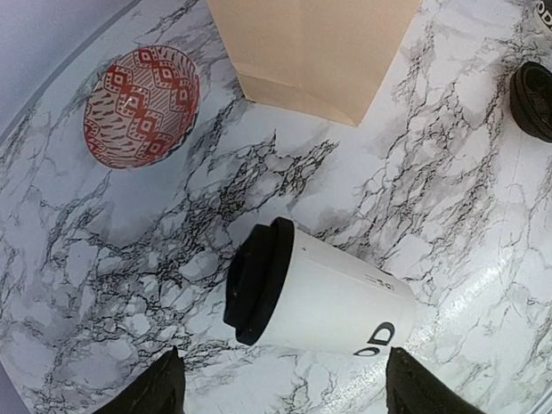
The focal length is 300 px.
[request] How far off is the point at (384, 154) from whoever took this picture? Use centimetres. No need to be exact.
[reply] 26
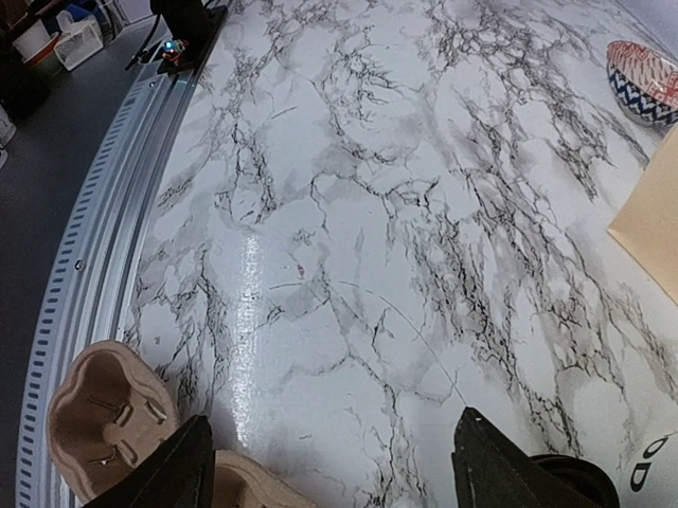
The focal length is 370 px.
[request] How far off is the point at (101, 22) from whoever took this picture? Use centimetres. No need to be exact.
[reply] 58
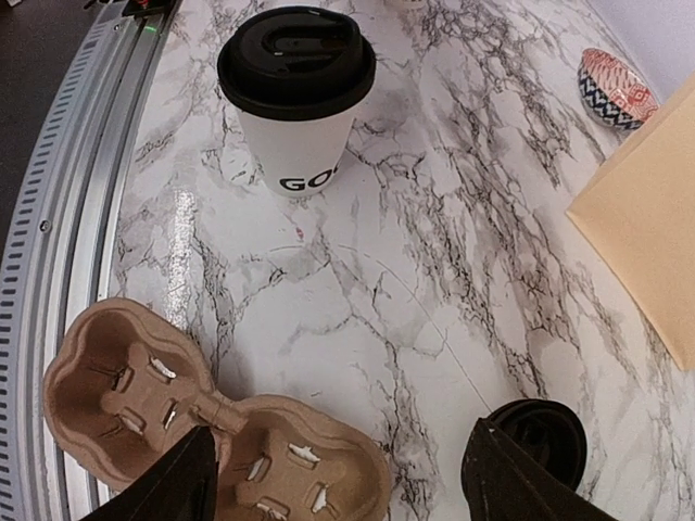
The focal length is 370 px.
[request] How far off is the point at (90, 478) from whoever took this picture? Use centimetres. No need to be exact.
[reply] 19
